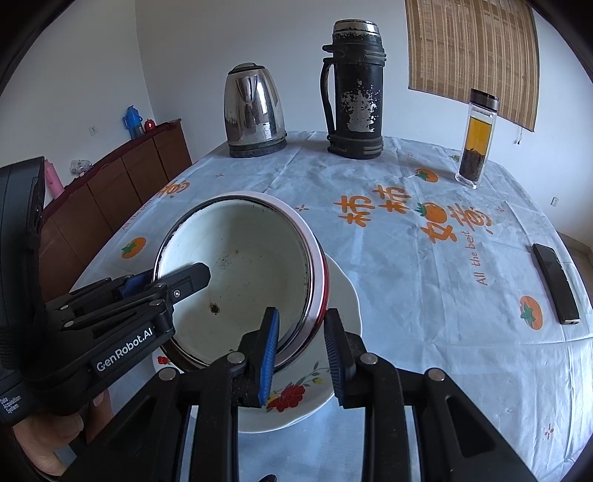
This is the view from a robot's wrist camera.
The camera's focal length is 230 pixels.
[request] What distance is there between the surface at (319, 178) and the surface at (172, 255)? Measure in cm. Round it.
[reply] 33 centimetres
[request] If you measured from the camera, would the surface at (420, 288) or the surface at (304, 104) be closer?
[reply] The surface at (420, 288)
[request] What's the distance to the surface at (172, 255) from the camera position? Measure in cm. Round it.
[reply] 15 centimetres
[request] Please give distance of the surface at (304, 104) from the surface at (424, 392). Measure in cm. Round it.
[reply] 191 centimetres
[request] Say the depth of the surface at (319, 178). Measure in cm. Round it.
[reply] 41 centimetres
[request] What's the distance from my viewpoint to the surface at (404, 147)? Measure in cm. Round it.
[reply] 54 centimetres
